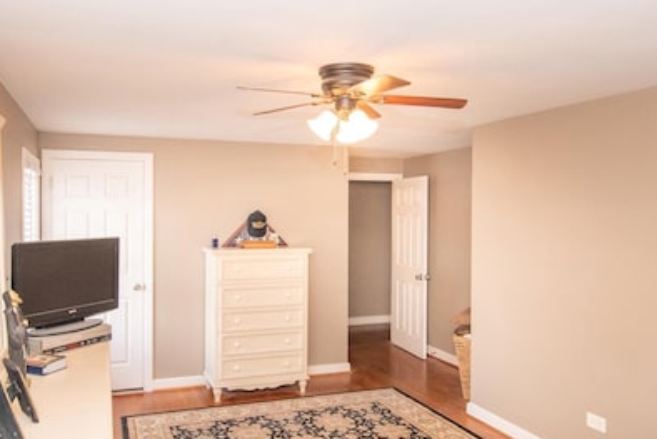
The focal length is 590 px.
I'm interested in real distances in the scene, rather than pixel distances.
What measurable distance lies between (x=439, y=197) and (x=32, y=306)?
4542mm

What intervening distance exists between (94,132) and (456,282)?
388cm

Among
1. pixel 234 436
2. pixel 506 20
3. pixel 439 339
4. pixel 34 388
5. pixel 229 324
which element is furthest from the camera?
pixel 439 339

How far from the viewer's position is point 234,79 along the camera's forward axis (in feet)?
10.0

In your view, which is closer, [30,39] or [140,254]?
[30,39]

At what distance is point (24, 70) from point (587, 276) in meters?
3.35

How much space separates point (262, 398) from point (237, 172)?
2096 millimetres

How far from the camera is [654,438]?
10.3 feet

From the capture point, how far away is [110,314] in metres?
5.30

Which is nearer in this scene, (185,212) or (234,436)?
(234,436)

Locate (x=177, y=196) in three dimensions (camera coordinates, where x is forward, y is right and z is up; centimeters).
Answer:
(546, -138, 21)

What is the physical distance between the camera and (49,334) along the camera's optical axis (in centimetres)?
314

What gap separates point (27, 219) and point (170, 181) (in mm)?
1281

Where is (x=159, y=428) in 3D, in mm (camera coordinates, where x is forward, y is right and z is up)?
(4392, -1272, -1572)

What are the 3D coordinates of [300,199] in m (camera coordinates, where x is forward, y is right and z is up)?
(5.86, -0.27, 0.19)

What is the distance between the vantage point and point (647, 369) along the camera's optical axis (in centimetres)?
320

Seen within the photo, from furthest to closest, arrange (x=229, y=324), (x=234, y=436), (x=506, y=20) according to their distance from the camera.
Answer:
1. (x=229, y=324)
2. (x=234, y=436)
3. (x=506, y=20)

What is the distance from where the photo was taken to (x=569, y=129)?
378cm

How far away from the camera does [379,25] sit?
86.5 inches

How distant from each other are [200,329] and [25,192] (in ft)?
6.48

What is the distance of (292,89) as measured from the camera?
3.26m

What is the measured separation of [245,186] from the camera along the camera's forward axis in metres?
5.66

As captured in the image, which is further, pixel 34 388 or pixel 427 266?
pixel 427 266
